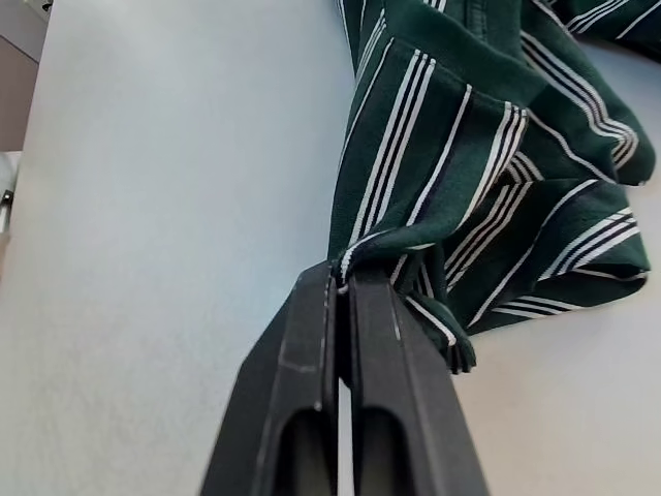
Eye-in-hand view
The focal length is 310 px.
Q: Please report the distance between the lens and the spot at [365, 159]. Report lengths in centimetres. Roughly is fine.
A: 12 cm
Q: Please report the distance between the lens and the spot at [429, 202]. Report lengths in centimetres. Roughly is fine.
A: 11 cm
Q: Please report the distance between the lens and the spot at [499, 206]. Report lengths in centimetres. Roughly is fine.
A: 14 cm
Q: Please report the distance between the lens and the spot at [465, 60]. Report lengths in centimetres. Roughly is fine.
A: 11 cm
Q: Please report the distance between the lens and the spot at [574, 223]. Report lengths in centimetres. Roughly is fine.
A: 13 cm
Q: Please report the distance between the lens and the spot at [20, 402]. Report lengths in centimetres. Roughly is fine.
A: 16 cm
